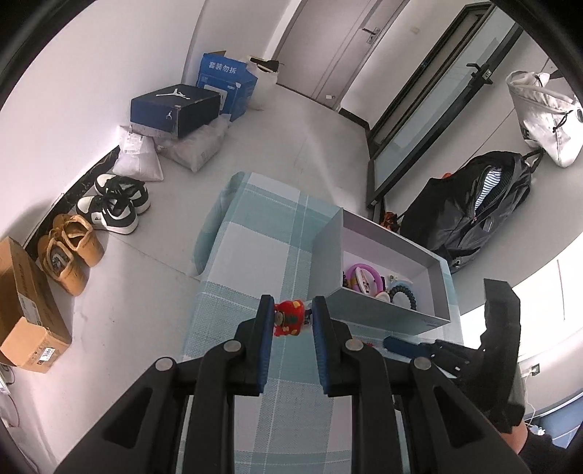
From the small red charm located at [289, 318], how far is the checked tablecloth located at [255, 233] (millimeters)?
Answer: roughly 147 millimetres
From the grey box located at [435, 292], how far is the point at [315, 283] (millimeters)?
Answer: roughly 182 millimetres
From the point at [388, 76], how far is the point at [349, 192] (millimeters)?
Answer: roughly 1547 millimetres
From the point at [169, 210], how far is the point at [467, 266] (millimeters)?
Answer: roughly 964 millimetres
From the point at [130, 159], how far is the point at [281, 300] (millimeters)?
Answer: roughly 811 millimetres
